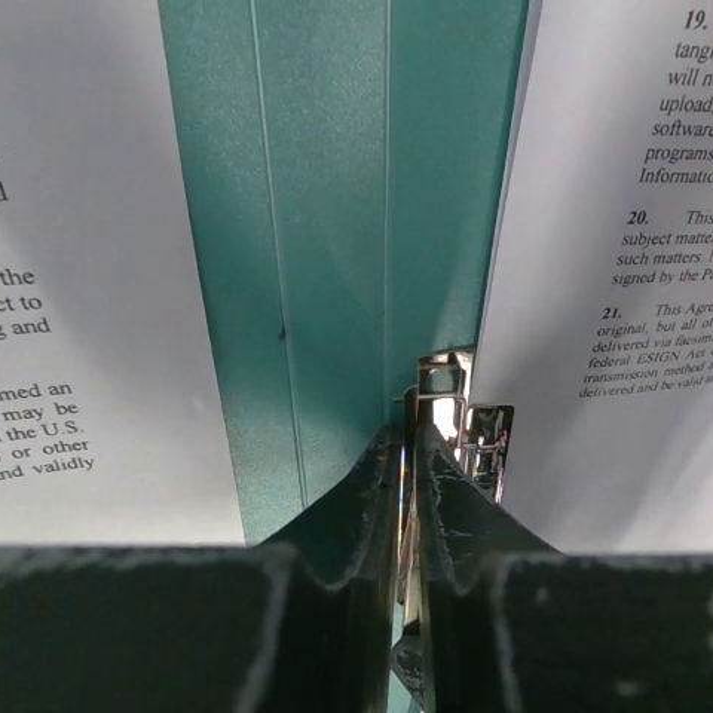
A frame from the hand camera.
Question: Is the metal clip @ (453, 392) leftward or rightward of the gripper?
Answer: right

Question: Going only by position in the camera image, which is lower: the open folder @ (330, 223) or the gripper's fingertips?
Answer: the gripper's fingertips

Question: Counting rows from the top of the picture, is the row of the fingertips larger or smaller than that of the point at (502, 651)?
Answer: smaller

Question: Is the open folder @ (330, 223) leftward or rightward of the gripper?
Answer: left

